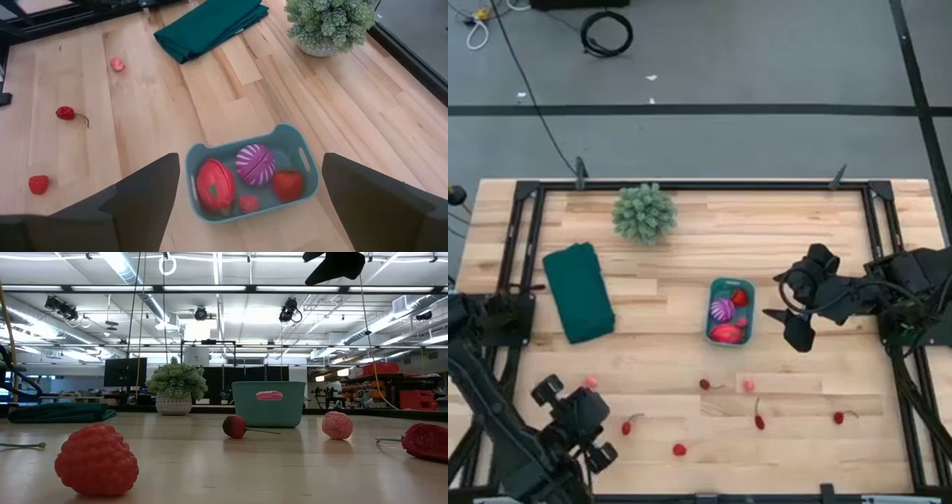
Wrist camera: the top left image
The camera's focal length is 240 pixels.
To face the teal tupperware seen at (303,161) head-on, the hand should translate 0.083 m right and 0.109 m down.
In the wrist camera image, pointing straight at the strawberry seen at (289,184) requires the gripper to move down.
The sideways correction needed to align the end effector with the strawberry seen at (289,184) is 0.062 m right.
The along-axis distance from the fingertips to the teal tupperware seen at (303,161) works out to 0.183 m.
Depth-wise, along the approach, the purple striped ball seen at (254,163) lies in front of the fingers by 0.180 m.
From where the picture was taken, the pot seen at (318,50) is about 0.434 m away.
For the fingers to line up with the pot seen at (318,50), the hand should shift 0.143 m right.
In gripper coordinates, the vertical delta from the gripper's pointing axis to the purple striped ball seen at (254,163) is 0.110 m down.
